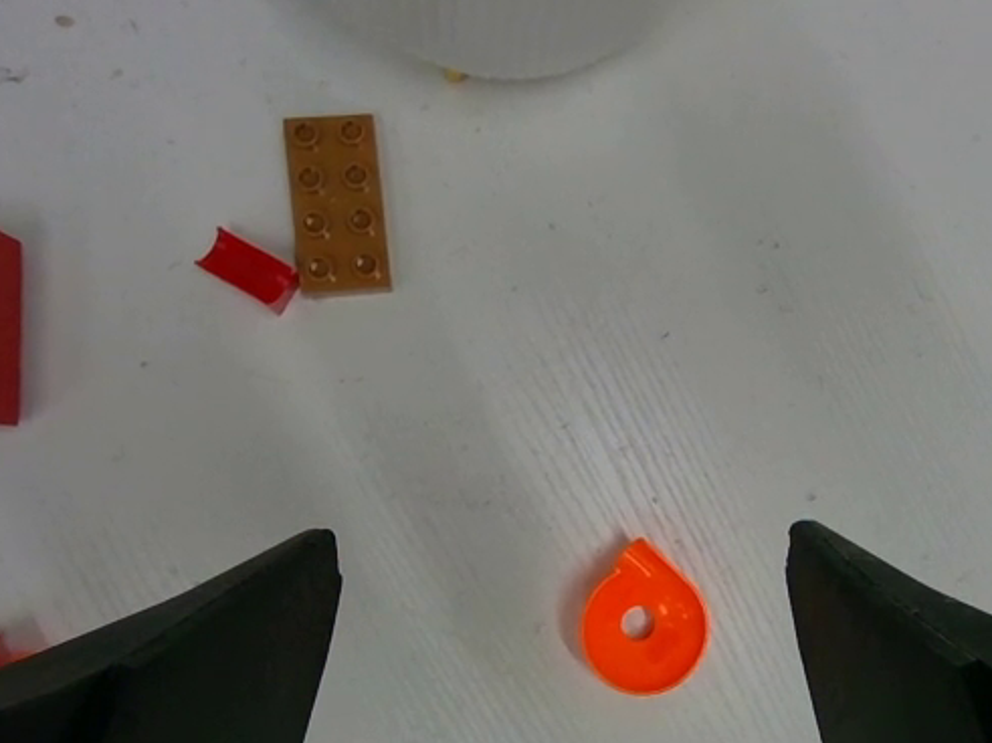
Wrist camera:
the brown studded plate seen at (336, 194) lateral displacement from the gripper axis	left by 8.4 cm
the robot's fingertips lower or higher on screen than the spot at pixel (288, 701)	higher
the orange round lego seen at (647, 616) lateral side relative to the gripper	right
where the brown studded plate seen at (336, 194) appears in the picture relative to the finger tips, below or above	above
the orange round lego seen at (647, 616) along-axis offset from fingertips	5.9 cm
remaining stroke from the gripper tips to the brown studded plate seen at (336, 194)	16.8 cm
